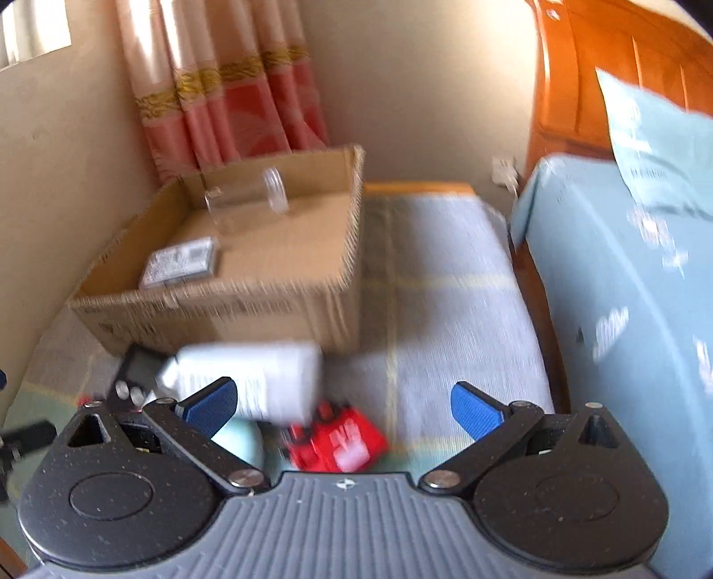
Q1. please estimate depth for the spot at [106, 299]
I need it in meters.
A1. 0.210 meters.

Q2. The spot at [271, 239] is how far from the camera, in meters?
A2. 0.347 meters.

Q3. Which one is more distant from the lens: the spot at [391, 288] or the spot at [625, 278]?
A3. The spot at [625, 278].

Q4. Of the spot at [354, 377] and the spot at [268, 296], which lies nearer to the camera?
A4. The spot at [268, 296].

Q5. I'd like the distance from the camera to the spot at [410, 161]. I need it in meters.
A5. 1.036 meters.

